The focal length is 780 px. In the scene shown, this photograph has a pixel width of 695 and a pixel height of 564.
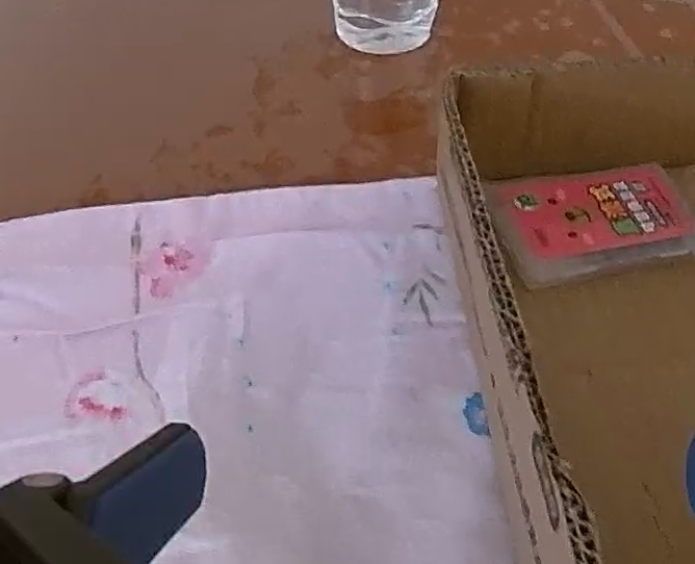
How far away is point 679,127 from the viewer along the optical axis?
33.4cm

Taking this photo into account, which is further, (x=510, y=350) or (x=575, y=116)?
(x=575, y=116)

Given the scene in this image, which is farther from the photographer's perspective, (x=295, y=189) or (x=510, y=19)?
(x=510, y=19)

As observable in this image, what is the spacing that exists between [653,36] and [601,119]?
0.604 feet

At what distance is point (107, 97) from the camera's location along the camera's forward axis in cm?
43.3

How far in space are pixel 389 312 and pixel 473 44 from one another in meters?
0.223

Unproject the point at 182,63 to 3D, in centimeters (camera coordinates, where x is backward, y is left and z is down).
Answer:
(-45.4, 10.3, -13.1)

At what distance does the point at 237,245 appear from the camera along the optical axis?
33.5 cm

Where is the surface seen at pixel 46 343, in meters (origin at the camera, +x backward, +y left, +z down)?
(-0.304, 0.125, 0.026)

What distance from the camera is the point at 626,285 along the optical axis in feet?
0.982

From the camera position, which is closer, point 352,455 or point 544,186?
point 352,455

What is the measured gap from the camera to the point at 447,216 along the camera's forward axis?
0.318 metres

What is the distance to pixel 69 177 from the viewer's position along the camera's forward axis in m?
0.385

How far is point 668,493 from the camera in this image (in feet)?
0.774

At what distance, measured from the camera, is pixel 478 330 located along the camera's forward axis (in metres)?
0.268

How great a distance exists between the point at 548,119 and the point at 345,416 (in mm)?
157

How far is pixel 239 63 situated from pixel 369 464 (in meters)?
0.278

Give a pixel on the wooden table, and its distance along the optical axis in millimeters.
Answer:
(145, 93), 432 millimeters
